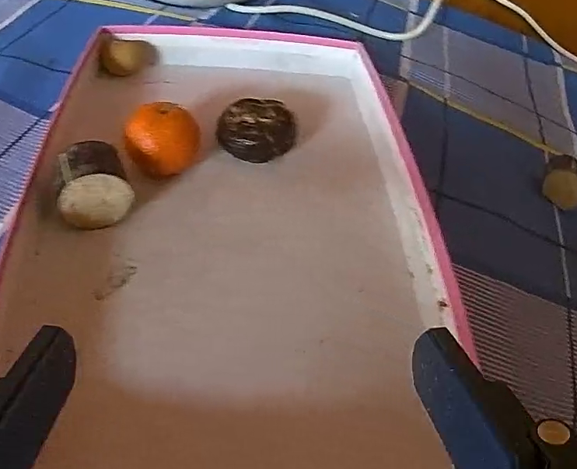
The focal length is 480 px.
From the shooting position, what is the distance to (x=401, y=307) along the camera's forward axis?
21.7 centimetres

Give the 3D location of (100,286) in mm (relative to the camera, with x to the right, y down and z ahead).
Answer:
(-82, 24, 197)

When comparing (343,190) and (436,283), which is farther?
(343,190)

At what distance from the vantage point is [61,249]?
0.670 ft

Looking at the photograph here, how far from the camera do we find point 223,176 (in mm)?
251

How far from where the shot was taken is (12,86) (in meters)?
0.279

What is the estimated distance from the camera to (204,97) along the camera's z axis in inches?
11.53

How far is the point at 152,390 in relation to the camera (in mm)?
173

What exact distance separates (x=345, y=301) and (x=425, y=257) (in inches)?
1.68

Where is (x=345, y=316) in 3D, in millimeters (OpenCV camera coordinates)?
(26, 37, 209)

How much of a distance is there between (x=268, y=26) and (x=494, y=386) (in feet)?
1.167

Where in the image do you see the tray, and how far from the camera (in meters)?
[403,154], 0.247 meters

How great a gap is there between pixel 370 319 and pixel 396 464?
67 mm

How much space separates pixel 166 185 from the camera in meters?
0.240

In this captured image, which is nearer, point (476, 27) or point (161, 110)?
point (161, 110)

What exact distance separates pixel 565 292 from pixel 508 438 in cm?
22.1

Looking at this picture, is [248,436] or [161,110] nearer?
[248,436]

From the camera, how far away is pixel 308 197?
25.2 centimetres
